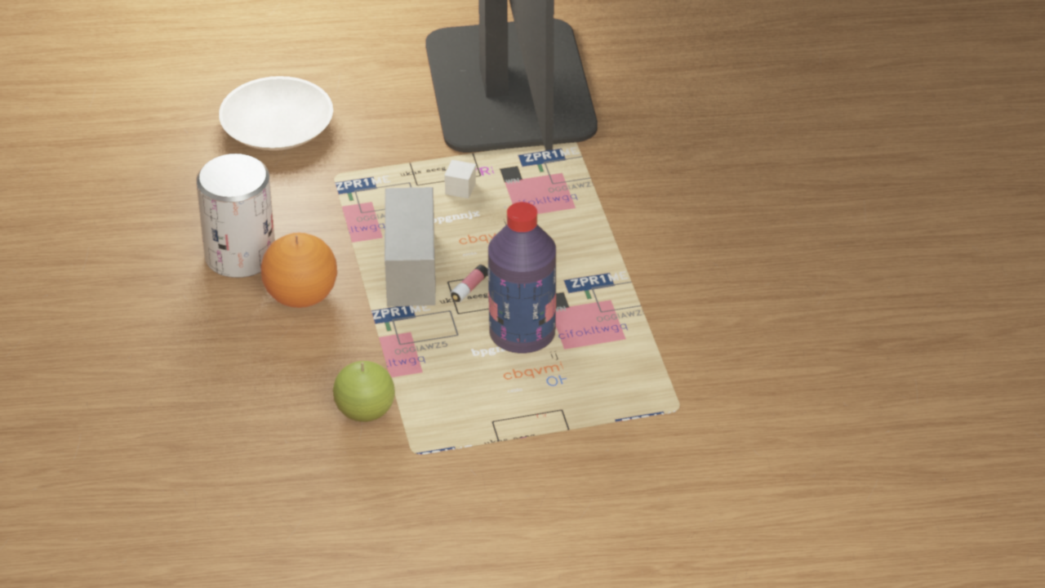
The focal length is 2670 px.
Order the bowl at (276, 113) and pixel (217, 573) by distance to the camera: which is closest?
Answer:
pixel (217, 573)
How far off is the battery at (469, 283) from whoever took this picture, in metres?
Answer:
2.72
How far from the camera would you say the cube at (460, 179) is, in metres?
Answer:
2.83
Depth of pixel (495, 55) from the viewer, in metres?
Answer:
2.92
Where along the depth axis is pixel (835, 162), counting from the camera, in metres?
Answer:
2.89
